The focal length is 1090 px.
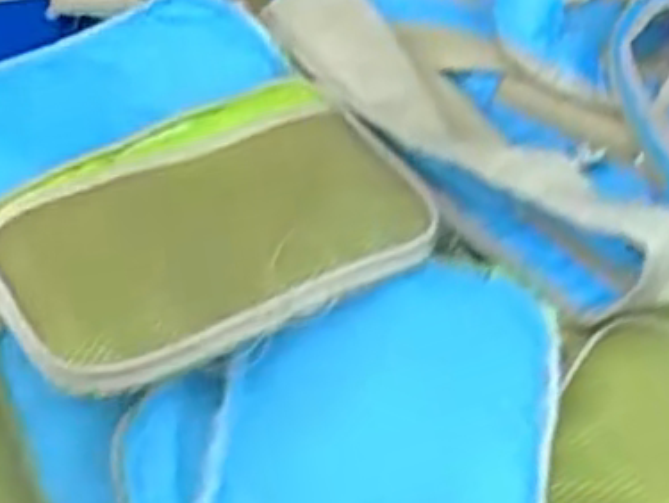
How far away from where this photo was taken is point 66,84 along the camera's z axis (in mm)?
570

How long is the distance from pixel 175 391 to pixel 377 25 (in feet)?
0.75

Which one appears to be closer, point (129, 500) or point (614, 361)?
point (129, 500)

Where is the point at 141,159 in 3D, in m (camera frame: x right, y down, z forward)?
(-0.089, -0.043, 0.515)

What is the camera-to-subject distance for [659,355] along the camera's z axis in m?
0.49

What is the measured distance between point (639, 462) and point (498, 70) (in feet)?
0.75

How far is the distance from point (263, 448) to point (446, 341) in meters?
0.09

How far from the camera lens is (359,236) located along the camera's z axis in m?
0.49

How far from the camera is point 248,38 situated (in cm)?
58.8

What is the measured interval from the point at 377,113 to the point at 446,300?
11.9cm

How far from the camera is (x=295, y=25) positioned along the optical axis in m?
0.58

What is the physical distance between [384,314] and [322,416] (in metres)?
0.05

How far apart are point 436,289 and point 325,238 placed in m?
0.06

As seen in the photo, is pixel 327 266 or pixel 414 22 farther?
pixel 414 22

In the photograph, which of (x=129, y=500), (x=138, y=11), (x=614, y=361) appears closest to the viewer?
(x=129, y=500)

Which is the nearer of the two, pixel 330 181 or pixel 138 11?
pixel 330 181

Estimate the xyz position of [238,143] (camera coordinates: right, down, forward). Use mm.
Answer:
(-46, -52, 527)

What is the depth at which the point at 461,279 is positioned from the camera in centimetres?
49.4

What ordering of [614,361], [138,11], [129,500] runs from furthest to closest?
[138,11]
[614,361]
[129,500]

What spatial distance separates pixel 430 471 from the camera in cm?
45.8

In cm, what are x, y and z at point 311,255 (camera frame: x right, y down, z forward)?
(-1.0, 0.2, 47.9)

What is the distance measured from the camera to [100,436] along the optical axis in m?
0.45

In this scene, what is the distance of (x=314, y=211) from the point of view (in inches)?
19.69
